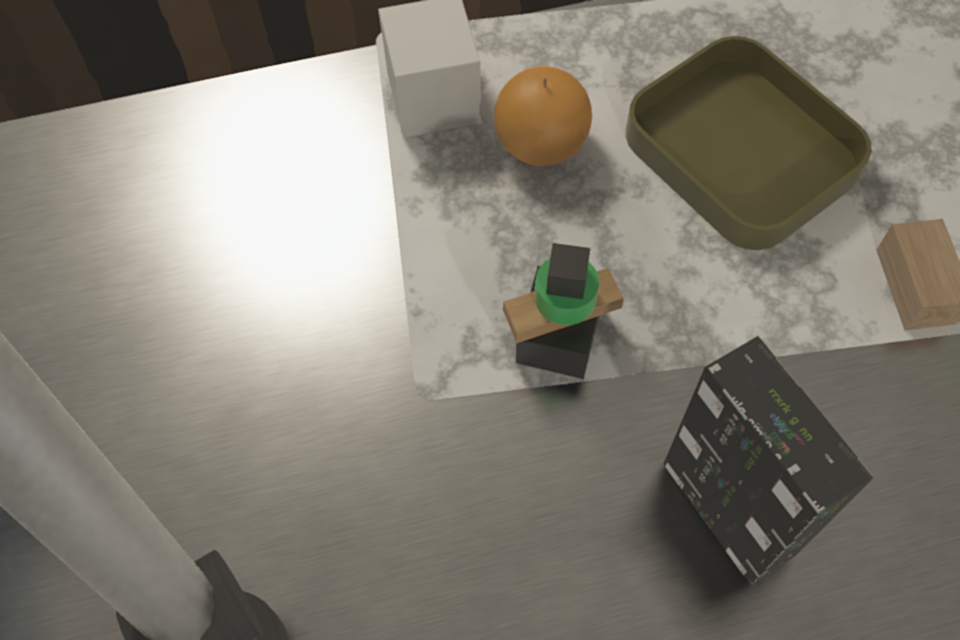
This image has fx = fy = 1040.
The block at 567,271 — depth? From the viewpoint of this photo, the block at 567,271 is 27.3 in away.
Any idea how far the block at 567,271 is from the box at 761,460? From the block at 567,271 to the box at 761,460 it is 7.3 in.
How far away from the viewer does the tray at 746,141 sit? From where the picture was taken, the tray at 746,141 is about 34.2 in away.
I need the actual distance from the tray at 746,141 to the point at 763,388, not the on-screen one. A straight line from the tray at 746,141 to the point at 763,388 would be 13.5 in long.
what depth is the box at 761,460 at The box at 761,460 appears at a camera distance of 23.1 in.
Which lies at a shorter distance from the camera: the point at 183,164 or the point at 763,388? Of the point at 183,164 and the point at 763,388, the one in front from the camera's view is the point at 763,388.
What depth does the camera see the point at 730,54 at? The z-distance from the camera to the point at 730,54 is 35.5 in.
